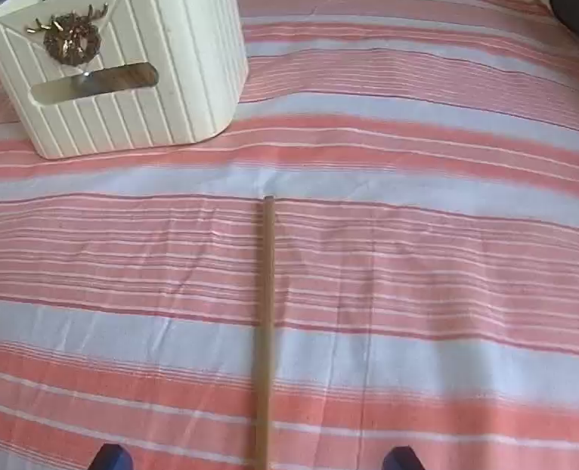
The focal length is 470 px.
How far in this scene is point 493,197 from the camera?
252 mm

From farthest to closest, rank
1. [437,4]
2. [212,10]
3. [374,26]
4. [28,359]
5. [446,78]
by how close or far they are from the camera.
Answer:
[437,4] > [374,26] > [446,78] > [212,10] > [28,359]

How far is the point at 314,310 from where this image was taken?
209 mm

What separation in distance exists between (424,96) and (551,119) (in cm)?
10.2

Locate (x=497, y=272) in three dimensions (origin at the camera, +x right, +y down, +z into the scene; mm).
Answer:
(104, 15, 217)

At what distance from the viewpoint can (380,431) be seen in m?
0.167

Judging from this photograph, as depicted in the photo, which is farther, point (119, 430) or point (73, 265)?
point (73, 265)

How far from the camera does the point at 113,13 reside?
23.5cm

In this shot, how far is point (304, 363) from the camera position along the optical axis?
0.191 meters

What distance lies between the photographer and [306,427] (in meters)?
0.171

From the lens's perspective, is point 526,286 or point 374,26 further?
point 374,26

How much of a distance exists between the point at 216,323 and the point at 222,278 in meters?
0.026

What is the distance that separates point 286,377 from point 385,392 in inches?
1.65

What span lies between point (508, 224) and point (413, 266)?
0.218 feet

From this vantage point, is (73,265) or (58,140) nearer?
(73,265)

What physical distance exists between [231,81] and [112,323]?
186 millimetres

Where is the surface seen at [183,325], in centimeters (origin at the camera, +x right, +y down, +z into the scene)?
(-4.9, 4.1, 20.8)

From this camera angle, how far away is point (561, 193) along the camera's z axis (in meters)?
0.254

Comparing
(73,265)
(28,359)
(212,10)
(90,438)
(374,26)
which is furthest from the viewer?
(374,26)

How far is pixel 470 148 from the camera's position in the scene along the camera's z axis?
0.282m

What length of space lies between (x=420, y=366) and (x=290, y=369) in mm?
56

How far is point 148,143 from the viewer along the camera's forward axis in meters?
0.306

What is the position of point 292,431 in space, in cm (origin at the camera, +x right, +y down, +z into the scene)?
(0.2, 7.6, 17.0)
